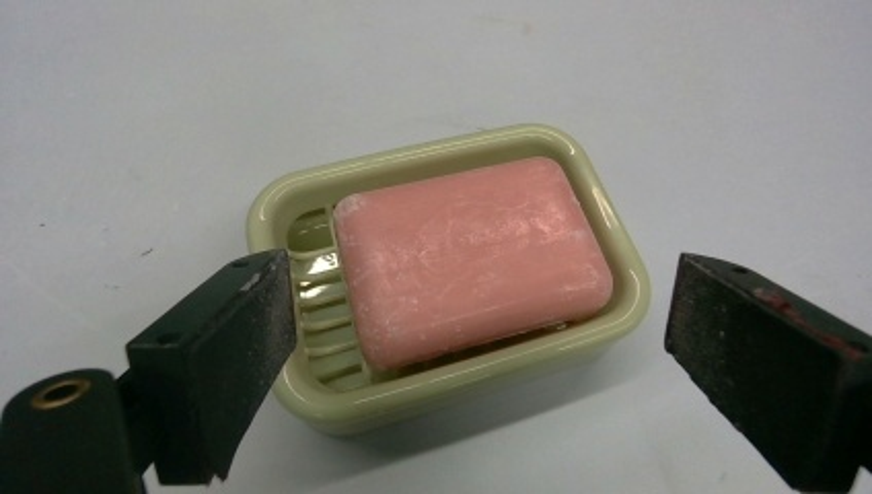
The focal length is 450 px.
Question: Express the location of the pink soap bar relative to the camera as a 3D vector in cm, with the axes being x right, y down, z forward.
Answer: (1.0, 0.2, 13.1)

